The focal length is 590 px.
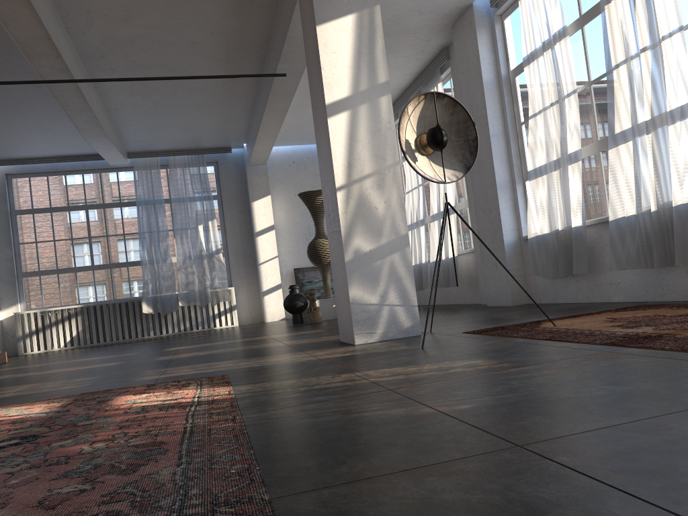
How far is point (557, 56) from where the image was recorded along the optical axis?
258 inches

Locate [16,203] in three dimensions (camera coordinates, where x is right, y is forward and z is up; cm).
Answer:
(-730, 1231, 139)

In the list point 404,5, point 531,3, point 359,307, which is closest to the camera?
point 359,307

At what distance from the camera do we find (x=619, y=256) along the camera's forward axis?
5565 mm

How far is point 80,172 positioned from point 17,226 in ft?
5.49

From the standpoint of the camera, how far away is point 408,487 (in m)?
1.30

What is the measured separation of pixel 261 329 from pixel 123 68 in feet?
14.6

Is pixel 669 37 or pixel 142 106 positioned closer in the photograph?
pixel 669 37

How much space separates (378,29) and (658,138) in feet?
8.49

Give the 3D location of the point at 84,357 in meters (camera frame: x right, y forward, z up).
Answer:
(-3.84, 8.04, -1.17)

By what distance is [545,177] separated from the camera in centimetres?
682

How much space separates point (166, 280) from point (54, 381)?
25.4 feet

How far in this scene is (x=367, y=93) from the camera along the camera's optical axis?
16.7ft

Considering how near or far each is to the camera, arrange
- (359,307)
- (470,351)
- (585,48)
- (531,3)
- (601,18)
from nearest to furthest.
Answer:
(470,351), (359,307), (601,18), (585,48), (531,3)

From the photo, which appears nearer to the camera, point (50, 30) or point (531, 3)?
point (50, 30)

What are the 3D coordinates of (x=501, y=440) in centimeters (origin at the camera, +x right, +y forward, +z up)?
(35, 157, -45)

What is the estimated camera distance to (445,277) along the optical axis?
9671 millimetres

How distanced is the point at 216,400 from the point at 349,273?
88.3 inches

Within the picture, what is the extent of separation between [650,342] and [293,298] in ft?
26.2

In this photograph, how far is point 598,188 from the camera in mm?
6278

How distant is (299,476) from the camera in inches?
58.2

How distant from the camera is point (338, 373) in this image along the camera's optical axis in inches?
129
